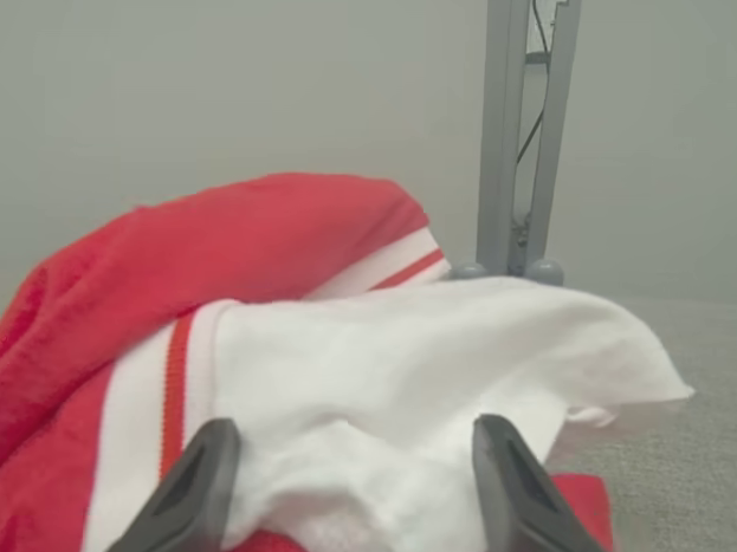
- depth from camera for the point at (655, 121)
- 53.8 centimetres
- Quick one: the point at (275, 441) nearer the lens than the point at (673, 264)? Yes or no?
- yes
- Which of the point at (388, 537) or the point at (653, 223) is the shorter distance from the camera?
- the point at (388, 537)
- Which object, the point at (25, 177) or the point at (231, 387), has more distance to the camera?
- the point at (25, 177)
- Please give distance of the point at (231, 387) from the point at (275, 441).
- 1.3 centimetres
